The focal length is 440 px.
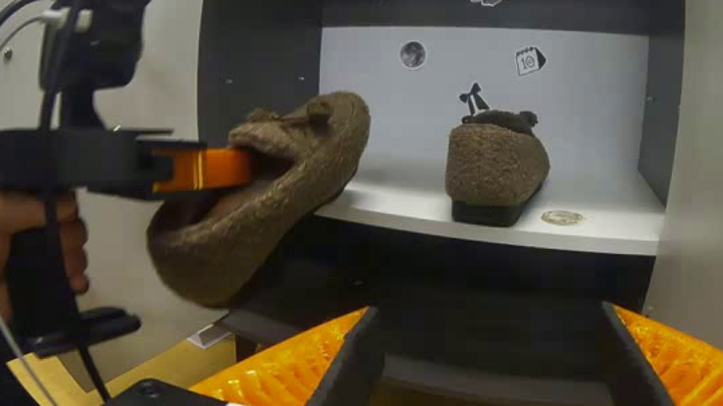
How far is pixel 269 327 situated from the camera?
0.485 metres

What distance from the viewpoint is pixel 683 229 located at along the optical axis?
0.222 m

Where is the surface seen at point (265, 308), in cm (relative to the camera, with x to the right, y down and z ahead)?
(-12.8, 15.2, 52.5)

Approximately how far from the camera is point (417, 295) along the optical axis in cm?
55.0

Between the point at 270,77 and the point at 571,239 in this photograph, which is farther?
the point at 270,77

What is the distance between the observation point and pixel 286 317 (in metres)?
0.507

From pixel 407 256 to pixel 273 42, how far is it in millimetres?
401

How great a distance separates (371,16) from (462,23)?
0.144 meters

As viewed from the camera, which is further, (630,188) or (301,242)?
(301,242)

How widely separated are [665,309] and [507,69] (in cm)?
41.6

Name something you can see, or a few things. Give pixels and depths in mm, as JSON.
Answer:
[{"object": "shelf", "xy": [597, 222], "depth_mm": 320}]

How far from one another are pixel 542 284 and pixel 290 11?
55.9 cm

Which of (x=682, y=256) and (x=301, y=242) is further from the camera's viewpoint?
(x=301, y=242)

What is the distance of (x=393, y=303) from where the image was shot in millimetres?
535

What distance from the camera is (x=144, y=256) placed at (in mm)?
400

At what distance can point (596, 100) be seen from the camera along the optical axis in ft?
1.589

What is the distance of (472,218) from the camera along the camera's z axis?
0.337 m

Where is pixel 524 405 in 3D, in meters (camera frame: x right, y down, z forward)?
(0.132, 0.221, 0.341)
